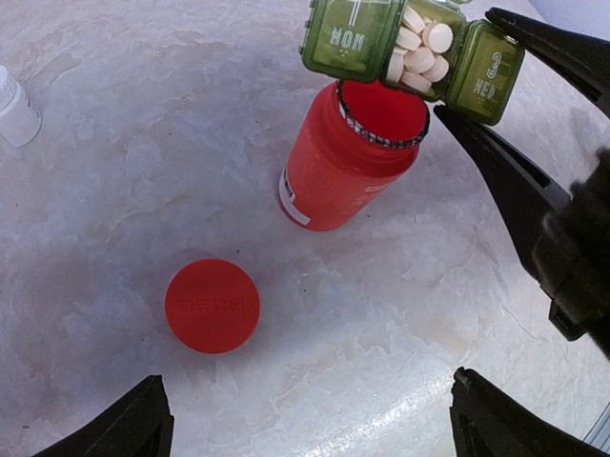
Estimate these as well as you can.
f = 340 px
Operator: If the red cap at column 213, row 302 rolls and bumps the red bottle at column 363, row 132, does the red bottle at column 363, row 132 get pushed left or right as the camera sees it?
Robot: Right.
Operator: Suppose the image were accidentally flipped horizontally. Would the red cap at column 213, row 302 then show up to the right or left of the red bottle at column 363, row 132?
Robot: Right.
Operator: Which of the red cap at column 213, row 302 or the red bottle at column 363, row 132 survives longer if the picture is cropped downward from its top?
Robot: The red cap.
